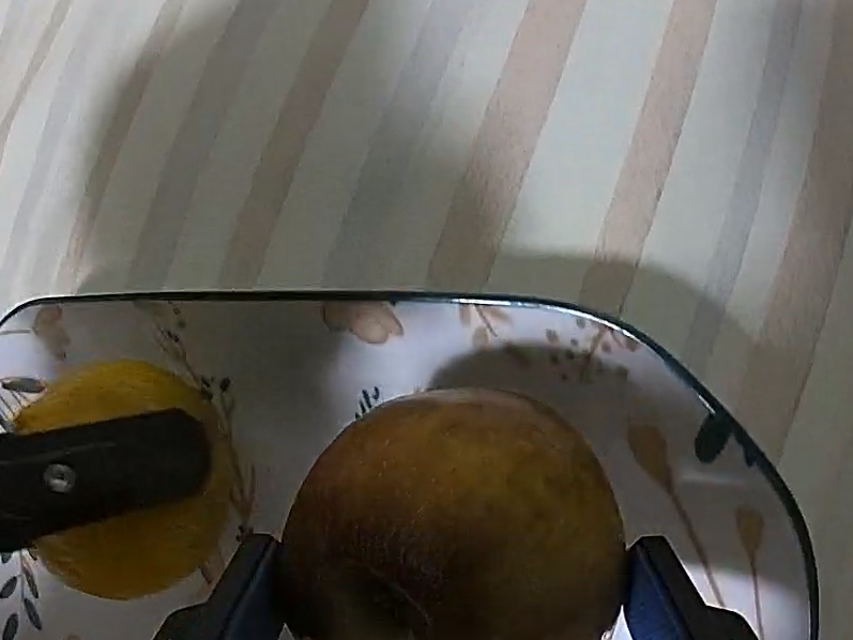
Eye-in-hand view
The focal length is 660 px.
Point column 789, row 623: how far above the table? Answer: approx. 2.8 cm
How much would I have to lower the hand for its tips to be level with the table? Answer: approx. 3.2 cm
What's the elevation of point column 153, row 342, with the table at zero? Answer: approx. 2.0 cm
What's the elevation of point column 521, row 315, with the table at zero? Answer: approx. 2.8 cm
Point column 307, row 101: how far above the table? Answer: approx. 0.0 cm
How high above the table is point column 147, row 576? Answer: approx. 5.1 cm
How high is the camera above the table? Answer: approx. 15.7 cm
